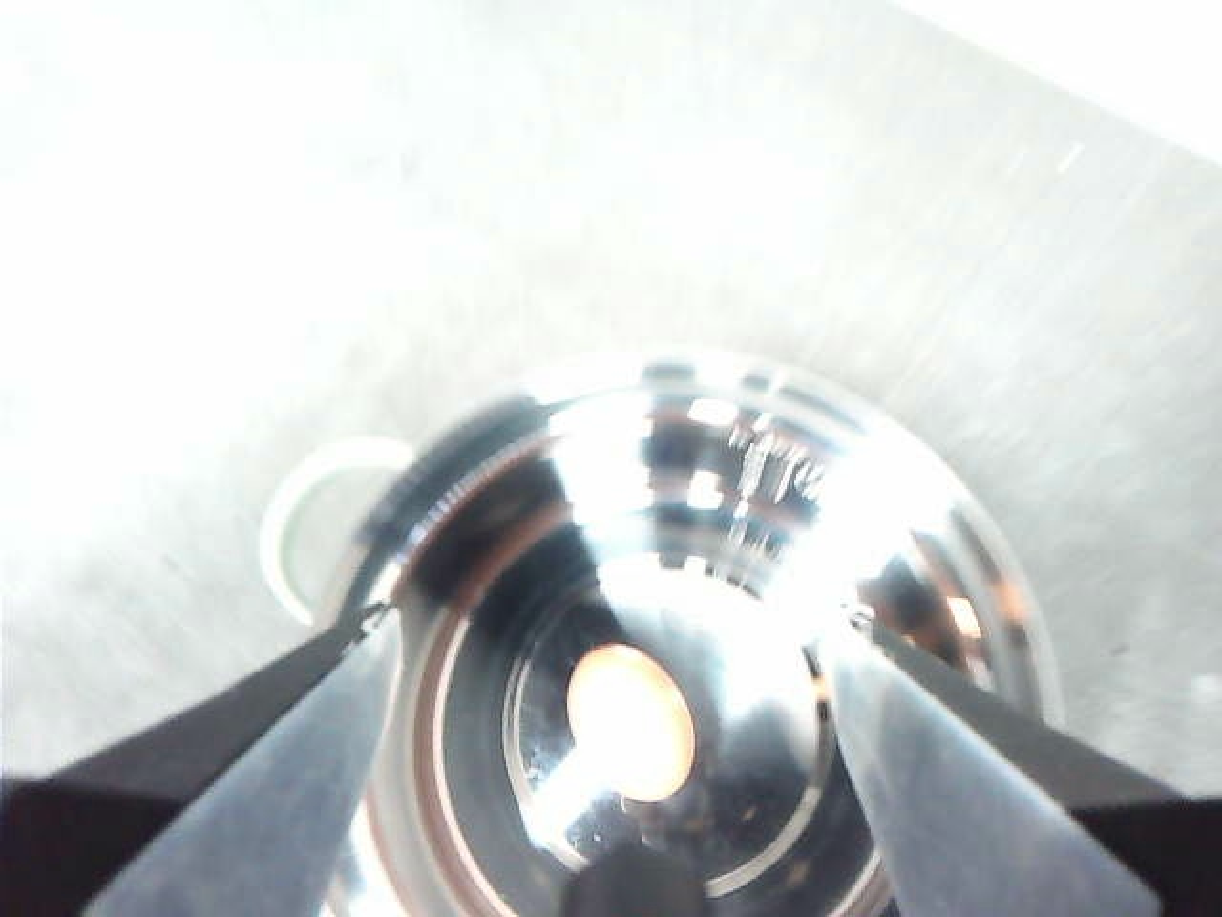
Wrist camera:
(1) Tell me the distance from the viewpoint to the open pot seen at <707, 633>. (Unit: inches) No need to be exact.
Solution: about 15in
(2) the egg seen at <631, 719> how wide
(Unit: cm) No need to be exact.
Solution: about 5cm
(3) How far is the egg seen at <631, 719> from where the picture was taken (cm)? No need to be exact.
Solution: about 36cm
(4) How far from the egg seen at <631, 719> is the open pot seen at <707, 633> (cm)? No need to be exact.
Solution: about 5cm
